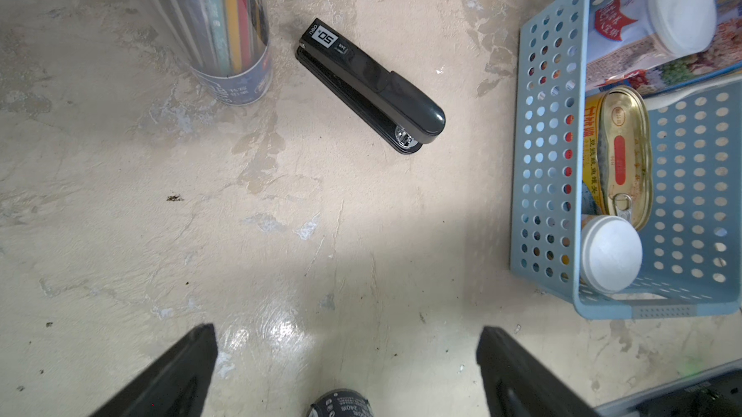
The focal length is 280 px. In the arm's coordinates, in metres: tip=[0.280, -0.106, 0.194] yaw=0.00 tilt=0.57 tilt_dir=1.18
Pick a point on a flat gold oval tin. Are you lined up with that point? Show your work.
Flat gold oval tin: at (623, 156)
Going straight down, the gripper lands at: (307, 248)
Offset right in the picture ~ 0.338 m
Offset up in the picture ~ 0.086 m
Picture right, in the arm's axes = (cos(yaw), sin(yaw)) = (cos(0.00), sin(0.00)) = (1.000, 0.000)
Picture up, in the arm's axes = (-sin(yaw), cos(yaw)) = (0.000, 1.000)
Move = offset right * picture right + offset up * picture up = 0.338 * (1.000, 0.000) + 0.086 * (0.000, 1.000) = (0.338, 0.086) m
Target = tip + move = (0.280, -0.106) + (0.338, 0.086) = (0.618, -0.020) m
Distance to move = sqrt(0.338**2 + 0.086**2) = 0.349 m
Lined up (within 0.02 m)? 0.349 >= 0.02, so no
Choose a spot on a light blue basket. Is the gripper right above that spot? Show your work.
Light blue basket: at (539, 156)
Going straight down, the gripper lands at: (307, 248)
Offset right in the picture ~ 0.234 m
Offset up in the picture ~ 0.085 m
Picture right, in the arm's axes = (cos(yaw), sin(yaw)) = (cos(0.00), sin(0.00)) = (1.000, 0.000)
Picture up, in the arm's axes = (-sin(yaw), cos(yaw)) = (0.000, 1.000)
Move = offset right * picture right + offset up * picture up = 0.234 * (1.000, 0.000) + 0.085 * (0.000, 1.000) = (0.234, 0.085) m
Target = tip + move = (0.280, -0.106) + (0.234, 0.085) = (0.514, -0.021) m
Distance to move = sqrt(0.234**2 + 0.085**2) = 0.249 m
Lined up (within 0.02 m)? 0.249 >= 0.02, so no
